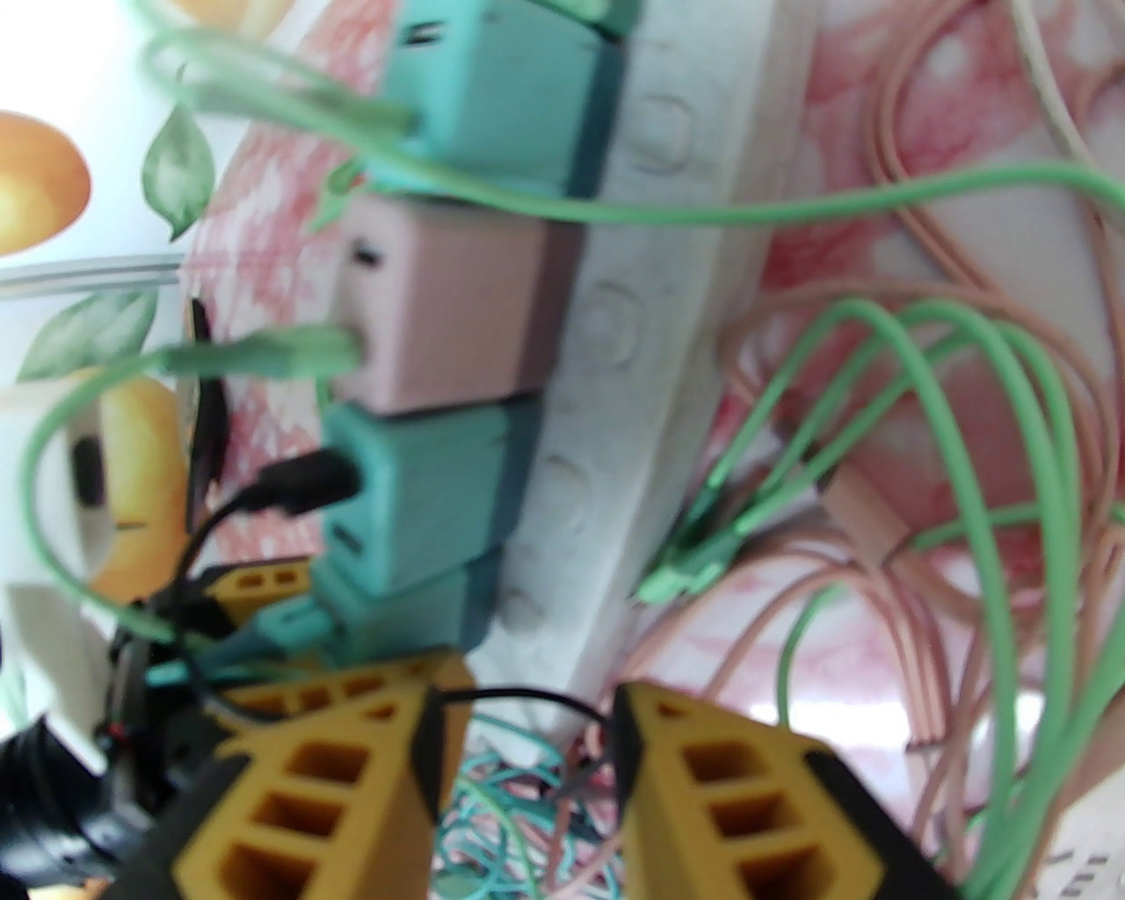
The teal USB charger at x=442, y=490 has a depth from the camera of 0.122 m.
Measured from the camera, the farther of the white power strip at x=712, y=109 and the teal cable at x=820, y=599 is the teal cable.
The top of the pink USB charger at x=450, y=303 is 0.076 m above the table.
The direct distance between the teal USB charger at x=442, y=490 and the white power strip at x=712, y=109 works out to 0.094 m.
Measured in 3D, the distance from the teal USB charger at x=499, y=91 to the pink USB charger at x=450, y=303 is 0.040 m.
